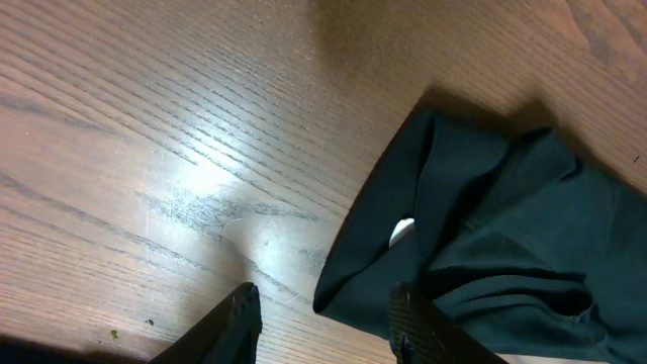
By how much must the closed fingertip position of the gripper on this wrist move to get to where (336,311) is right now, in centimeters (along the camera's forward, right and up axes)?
(17.0, 0.9, -7.1)

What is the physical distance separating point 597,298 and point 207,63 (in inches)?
14.03

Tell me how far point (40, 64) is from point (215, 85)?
95 mm

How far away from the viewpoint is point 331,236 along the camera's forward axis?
24.6 centimetres

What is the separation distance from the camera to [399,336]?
0.294 feet

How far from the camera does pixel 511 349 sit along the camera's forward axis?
10.93 inches

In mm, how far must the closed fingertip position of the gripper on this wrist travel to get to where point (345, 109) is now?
139

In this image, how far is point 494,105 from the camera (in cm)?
21.6

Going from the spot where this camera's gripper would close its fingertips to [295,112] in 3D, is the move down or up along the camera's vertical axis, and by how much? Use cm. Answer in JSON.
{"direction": "up", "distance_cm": 7.8}

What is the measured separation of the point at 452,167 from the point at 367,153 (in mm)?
57

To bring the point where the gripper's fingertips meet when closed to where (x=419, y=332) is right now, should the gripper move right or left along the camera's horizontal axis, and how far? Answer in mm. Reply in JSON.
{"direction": "right", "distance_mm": 22}

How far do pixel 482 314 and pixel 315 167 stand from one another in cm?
18.1

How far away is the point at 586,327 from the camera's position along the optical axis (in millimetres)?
278

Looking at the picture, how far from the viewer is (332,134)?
0.703ft

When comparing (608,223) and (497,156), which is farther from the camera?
(608,223)

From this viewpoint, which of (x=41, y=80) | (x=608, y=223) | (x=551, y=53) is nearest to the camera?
(x=41, y=80)

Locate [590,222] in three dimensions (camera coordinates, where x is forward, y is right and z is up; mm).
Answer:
(241, 197, -30)

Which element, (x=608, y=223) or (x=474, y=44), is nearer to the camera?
(x=474, y=44)

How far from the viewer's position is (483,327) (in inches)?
10.46

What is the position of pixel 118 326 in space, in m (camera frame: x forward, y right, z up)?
(0.262, -0.168, -0.116)

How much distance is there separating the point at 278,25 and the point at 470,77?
0.402 feet

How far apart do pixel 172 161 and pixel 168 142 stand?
0.013 metres

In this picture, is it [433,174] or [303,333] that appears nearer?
[433,174]

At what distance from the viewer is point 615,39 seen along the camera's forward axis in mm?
206

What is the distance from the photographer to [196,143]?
8.20 inches

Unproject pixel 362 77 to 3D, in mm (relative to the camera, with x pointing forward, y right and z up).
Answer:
(201, 22, 65)

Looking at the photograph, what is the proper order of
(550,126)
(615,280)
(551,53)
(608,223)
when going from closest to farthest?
(551,53)
(550,126)
(608,223)
(615,280)
